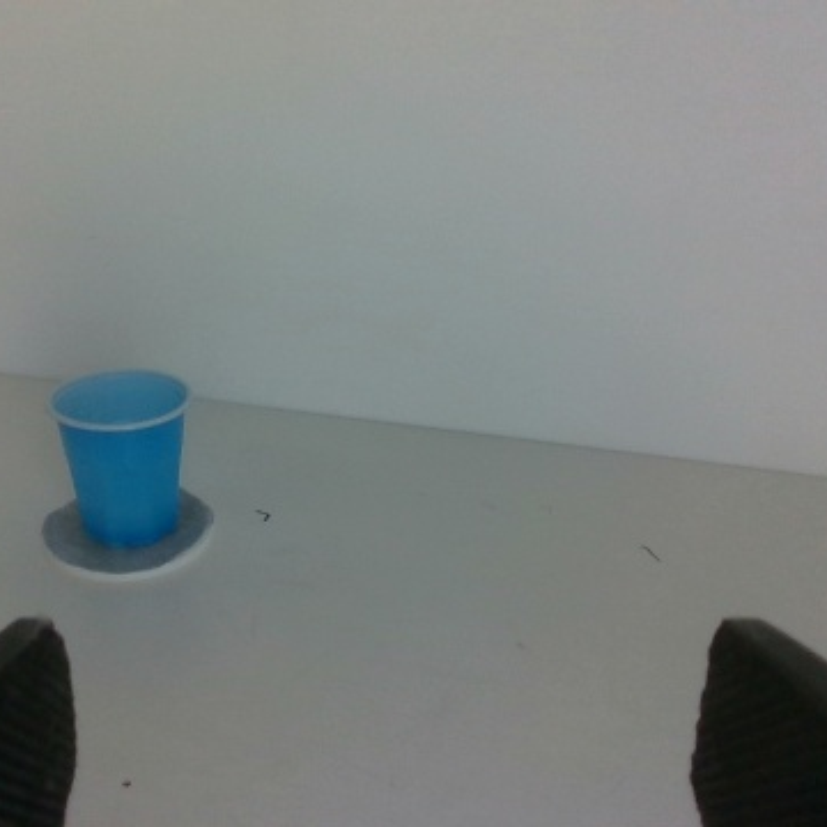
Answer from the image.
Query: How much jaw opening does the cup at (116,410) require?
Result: The width of the cup at (116,410) is 5.4 cm.
